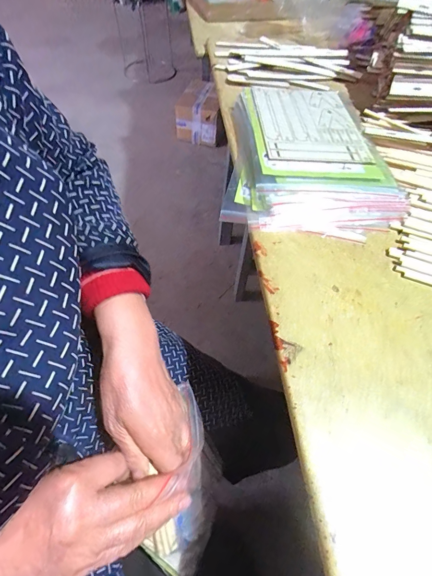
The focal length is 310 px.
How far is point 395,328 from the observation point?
0.897 feet

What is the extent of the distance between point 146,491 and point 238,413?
208mm

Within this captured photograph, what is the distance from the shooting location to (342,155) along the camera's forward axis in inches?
14.68

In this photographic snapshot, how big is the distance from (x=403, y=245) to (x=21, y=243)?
34.2cm

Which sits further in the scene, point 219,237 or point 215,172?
point 215,172

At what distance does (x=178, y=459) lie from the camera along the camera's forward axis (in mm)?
281

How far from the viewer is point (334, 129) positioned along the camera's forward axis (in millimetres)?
401

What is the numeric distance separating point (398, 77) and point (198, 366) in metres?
0.506

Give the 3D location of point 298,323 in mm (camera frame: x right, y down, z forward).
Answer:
(72, 31, 270)

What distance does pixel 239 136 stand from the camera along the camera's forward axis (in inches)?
16.29

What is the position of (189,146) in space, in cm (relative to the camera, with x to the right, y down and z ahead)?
(-13.6, -72.4, 158.0)

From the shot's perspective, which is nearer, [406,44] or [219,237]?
[406,44]

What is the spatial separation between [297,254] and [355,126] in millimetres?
234

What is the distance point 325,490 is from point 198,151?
5.192 ft

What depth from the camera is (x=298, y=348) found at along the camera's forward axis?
0.844 feet

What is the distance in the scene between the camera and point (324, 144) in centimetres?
38.3

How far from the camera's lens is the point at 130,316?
0.290 meters

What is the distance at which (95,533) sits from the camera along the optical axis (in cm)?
21.4

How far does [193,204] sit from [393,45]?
3.399ft

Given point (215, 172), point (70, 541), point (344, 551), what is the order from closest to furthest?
point (344, 551), point (70, 541), point (215, 172)

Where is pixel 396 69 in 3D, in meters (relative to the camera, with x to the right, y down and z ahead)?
(0.262, -0.318, 0.450)

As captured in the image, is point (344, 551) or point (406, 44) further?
point (406, 44)

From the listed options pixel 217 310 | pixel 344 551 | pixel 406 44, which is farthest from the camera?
pixel 217 310
